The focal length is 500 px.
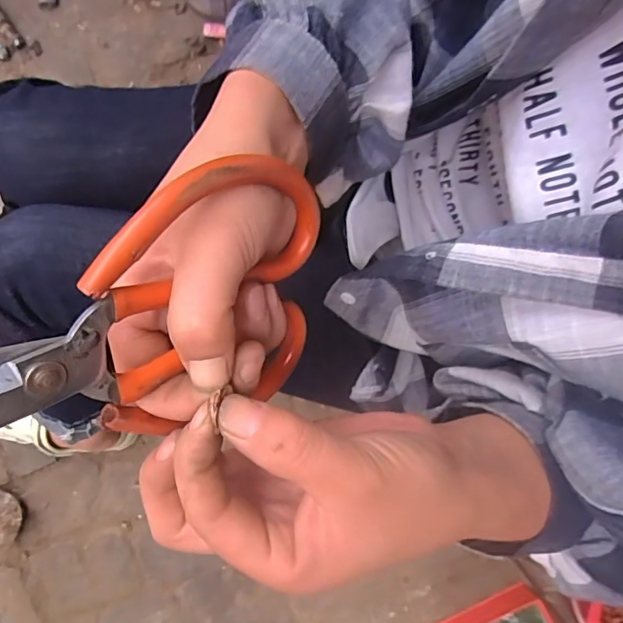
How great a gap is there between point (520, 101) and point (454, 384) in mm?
173

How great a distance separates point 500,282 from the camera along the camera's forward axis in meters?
0.242

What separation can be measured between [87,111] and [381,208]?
24.6 cm

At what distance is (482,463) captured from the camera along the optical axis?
22.7 cm

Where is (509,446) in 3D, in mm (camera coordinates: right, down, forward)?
(93, 66, 256)

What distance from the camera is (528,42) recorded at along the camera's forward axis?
20.8cm

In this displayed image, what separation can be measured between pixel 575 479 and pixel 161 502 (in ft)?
0.613

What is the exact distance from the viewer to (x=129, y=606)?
738 mm

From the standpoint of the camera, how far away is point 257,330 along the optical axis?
0.636 feet

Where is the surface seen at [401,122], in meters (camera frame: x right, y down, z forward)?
(0.043, -0.095, 0.267)

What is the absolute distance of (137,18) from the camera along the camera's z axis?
0.803 meters

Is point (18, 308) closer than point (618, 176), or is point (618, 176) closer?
point (618, 176)

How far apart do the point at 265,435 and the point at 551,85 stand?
0.622 feet

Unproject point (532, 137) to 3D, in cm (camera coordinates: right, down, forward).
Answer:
(9.6, -7.8, 24.4)

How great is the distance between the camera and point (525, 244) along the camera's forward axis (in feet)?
0.760

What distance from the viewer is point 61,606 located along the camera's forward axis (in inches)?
28.20

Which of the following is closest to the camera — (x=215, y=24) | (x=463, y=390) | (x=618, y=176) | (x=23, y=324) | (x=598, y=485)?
(x=618, y=176)

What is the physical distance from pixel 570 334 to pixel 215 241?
0.161m

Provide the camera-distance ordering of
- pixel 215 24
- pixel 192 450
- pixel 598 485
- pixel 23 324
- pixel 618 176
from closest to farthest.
pixel 192 450
pixel 618 176
pixel 598 485
pixel 23 324
pixel 215 24

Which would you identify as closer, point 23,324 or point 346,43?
point 346,43

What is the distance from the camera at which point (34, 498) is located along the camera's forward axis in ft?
2.388

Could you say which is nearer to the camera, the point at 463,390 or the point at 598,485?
the point at 598,485

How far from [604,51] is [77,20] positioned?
2.705ft
